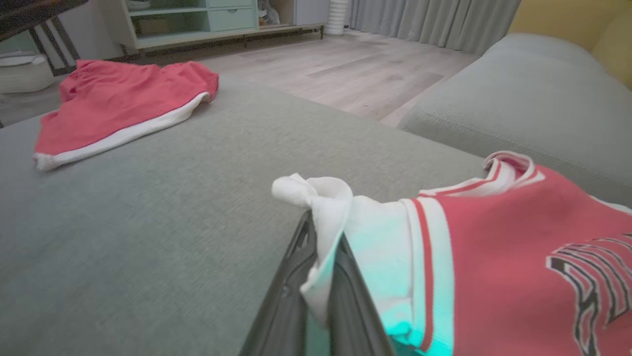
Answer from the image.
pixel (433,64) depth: 218.9 centimeters
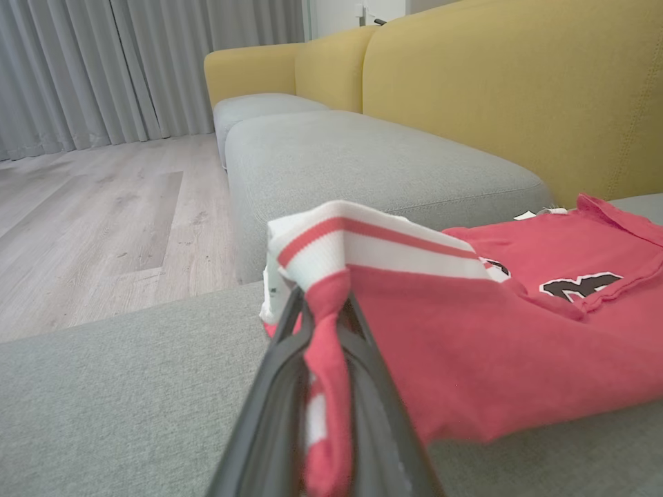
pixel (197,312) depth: 26.9 centimeters
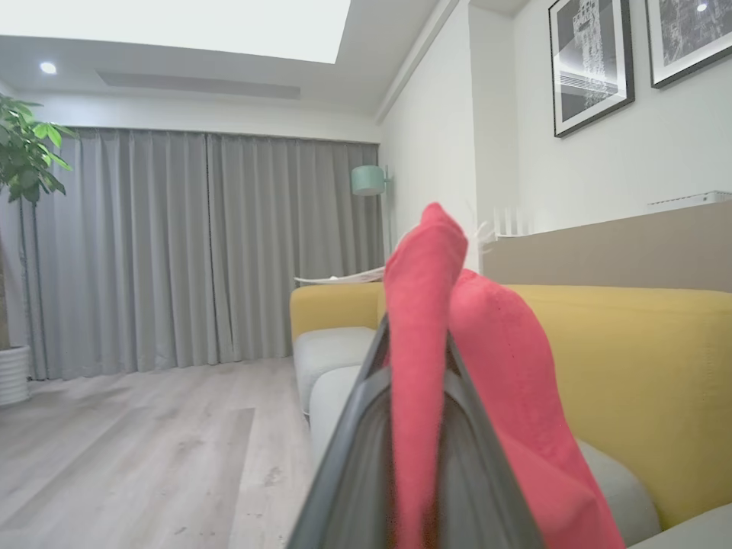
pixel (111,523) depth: 117.8 centimeters
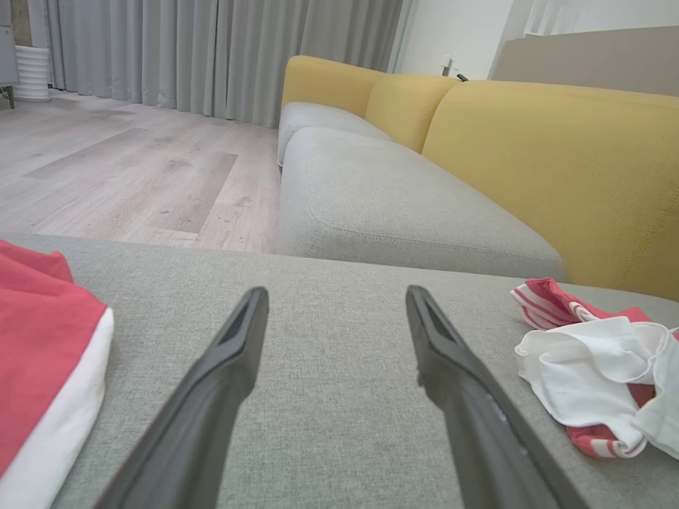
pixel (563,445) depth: 20.0 centimeters
